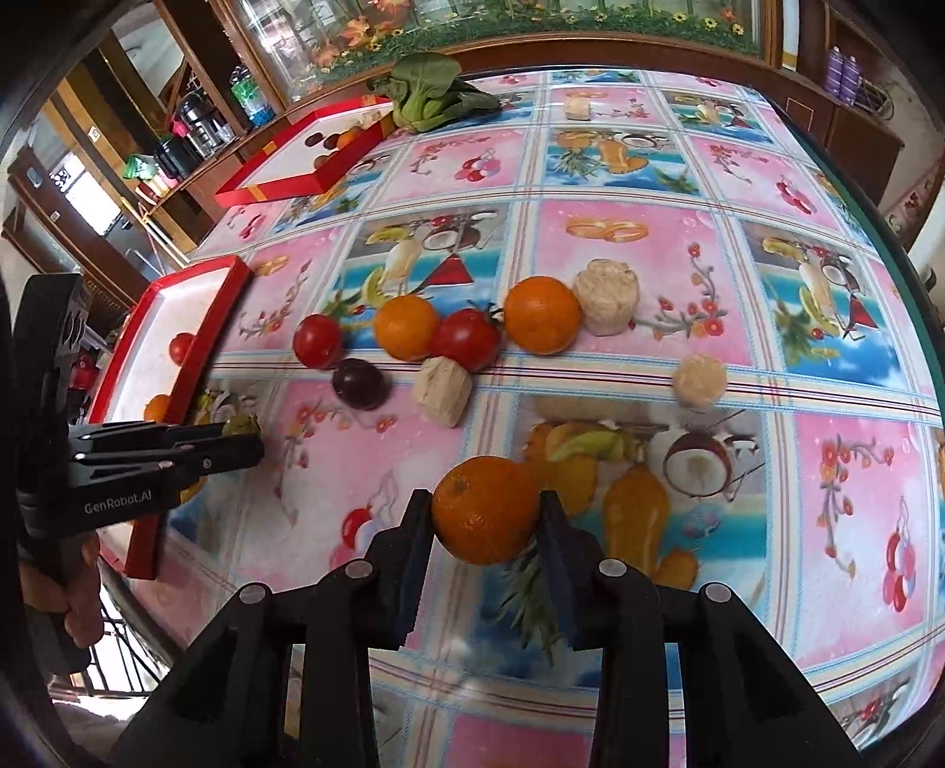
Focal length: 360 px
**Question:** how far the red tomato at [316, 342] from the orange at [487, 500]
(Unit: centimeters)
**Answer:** Approx. 14.1 cm.

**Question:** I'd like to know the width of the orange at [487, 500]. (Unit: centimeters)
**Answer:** Approx. 3.3 cm.

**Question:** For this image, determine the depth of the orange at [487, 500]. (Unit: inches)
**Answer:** Approx. 4.0 in.

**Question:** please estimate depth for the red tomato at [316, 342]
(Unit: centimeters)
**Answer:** Approx. 18.7 cm.

